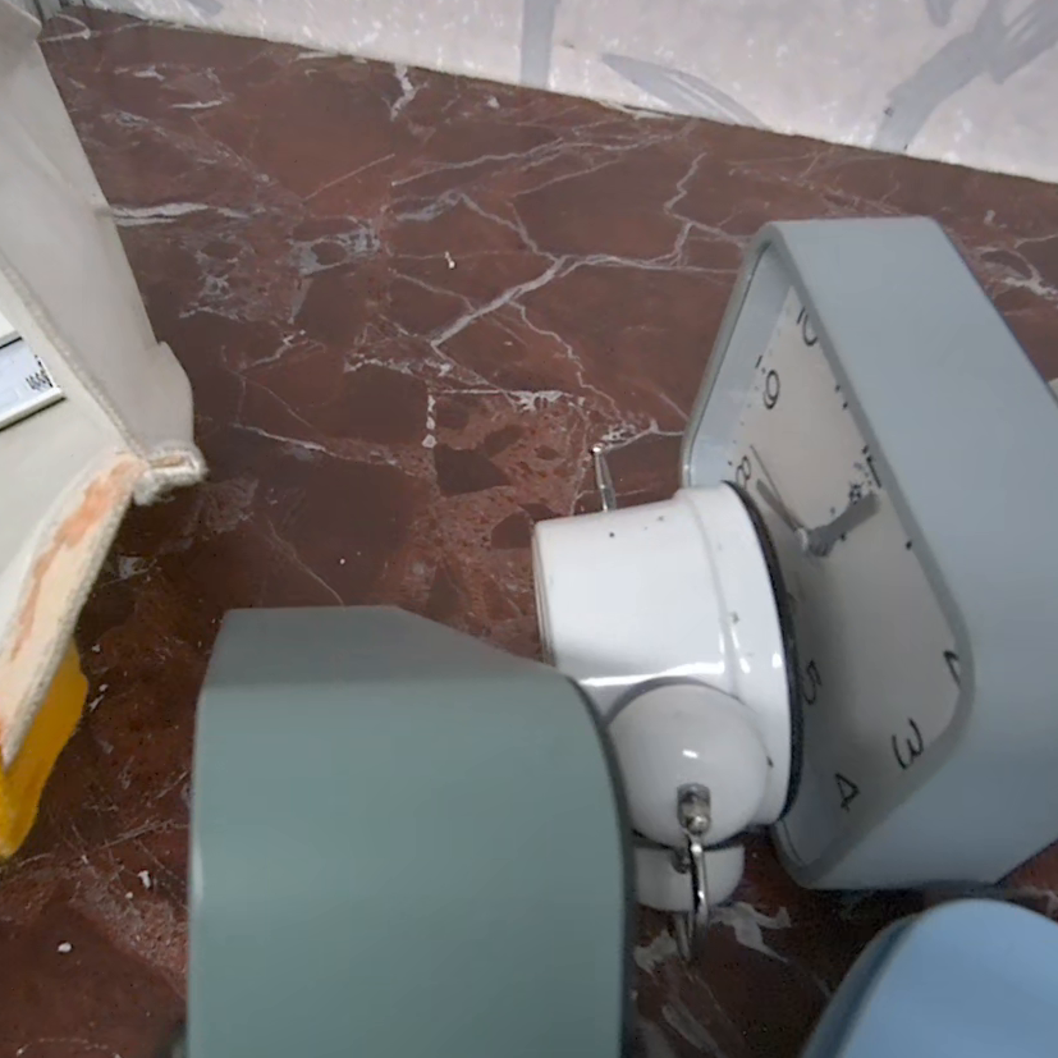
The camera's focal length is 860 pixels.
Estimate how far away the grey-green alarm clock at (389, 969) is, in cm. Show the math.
True size ≈ 3.7 cm
Opposite edges: (189, 965), (623, 974)
Size in the image = √((623 − 189)² + (974 − 965)²) = 434 px
Depth = focal length × true size ÷ size in the image = 860 × 3.7 ÷ 434 = 7.3 cm
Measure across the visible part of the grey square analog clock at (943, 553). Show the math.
True size ≈ 14.5 cm
Opposite edges: (856, 220), (1023, 860)
Size in the image = √((1023 − 856)² + (860 − 220)²) = 661 px
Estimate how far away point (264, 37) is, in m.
0.602
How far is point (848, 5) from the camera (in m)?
0.426
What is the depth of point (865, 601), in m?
0.204
